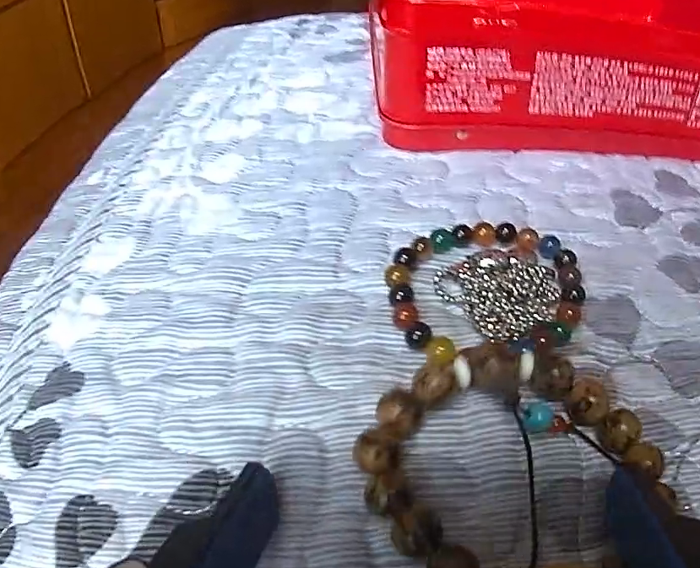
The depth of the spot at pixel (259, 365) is 14.5cm.
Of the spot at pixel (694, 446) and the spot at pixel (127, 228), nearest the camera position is the spot at pixel (694, 446).
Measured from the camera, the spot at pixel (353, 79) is 27.7cm away.
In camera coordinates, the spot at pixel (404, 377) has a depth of 13.9cm.
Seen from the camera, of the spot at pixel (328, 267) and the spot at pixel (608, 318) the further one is the spot at pixel (328, 267).
